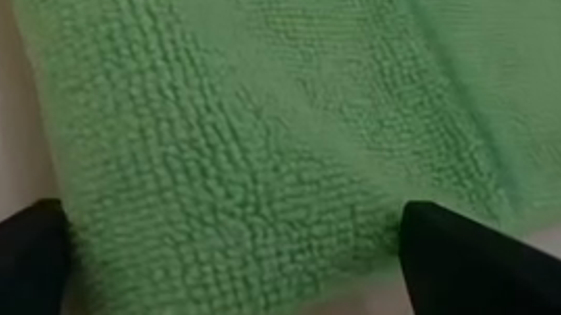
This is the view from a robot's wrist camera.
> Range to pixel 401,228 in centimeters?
11.4 cm
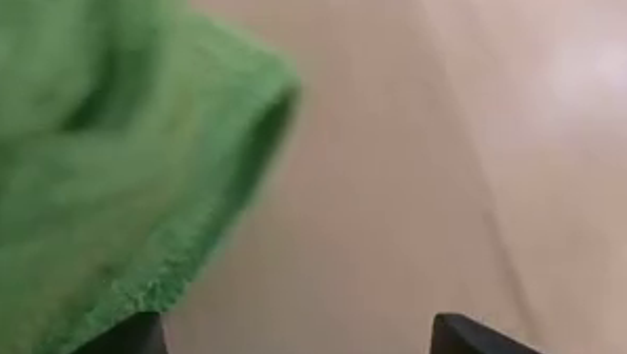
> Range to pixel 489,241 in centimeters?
14.2 cm
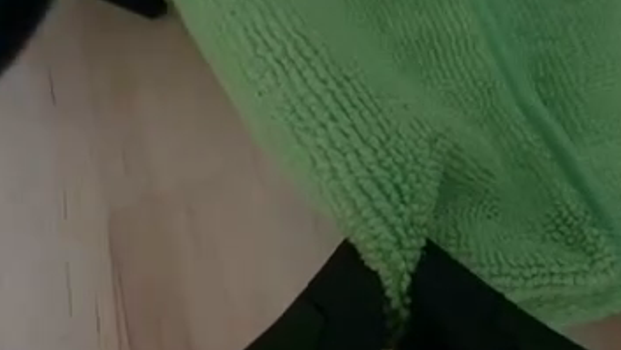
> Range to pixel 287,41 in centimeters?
11.7 cm
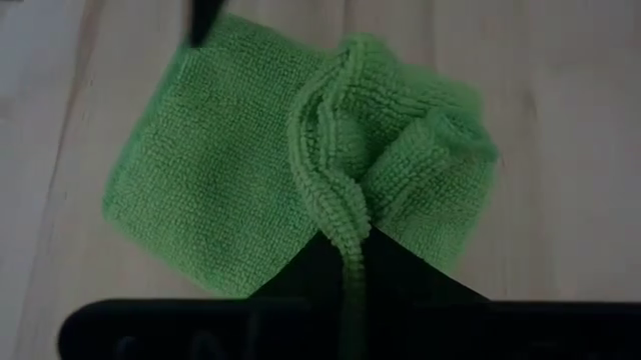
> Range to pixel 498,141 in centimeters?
14.8 cm
